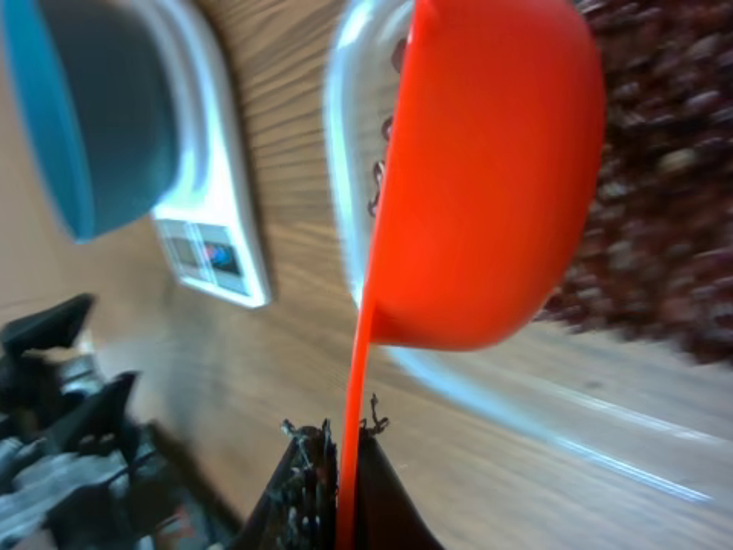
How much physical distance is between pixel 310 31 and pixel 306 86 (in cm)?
2.7

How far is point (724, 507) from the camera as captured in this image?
0.542ft

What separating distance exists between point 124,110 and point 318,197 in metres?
0.119

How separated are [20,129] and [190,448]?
725 mm

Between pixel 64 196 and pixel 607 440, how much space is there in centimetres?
38.7

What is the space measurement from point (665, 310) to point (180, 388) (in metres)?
0.580

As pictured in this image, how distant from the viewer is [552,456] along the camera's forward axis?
21.1 centimetres

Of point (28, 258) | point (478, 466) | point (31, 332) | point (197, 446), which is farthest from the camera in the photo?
point (28, 258)

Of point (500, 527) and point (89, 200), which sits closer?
point (500, 527)

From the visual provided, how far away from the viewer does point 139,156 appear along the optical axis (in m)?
0.290

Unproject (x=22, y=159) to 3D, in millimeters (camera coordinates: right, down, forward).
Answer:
(-674, -226, 935)

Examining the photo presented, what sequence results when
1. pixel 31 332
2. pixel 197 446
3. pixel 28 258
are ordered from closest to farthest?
pixel 31 332 → pixel 197 446 → pixel 28 258

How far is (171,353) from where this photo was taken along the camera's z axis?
596mm

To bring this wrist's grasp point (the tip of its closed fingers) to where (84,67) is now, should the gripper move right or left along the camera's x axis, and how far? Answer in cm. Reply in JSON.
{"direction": "left", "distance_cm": 14.4}

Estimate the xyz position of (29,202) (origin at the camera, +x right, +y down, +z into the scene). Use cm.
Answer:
(-67.6, -14.6, 96.1)

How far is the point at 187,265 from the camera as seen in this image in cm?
42.5

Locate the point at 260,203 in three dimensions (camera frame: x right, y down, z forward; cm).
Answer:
(-7.3, -4.9, 33.6)

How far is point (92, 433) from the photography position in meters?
0.409

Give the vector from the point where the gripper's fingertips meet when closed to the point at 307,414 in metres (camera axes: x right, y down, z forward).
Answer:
(-0.040, 0.070, 0.274)

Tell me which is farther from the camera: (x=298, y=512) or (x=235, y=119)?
(x=235, y=119)

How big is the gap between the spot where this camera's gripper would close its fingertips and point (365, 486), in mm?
27

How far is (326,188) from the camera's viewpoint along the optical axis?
277mm

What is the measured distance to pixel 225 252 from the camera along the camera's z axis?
1.158ft

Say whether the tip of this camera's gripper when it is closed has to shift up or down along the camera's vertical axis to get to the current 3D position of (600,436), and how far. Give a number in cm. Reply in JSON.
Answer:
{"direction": "down", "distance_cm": 2.7}

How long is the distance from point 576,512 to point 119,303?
69.9cm

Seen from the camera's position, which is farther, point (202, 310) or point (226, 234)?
point (202, 310)

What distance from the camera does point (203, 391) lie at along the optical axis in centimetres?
53.8
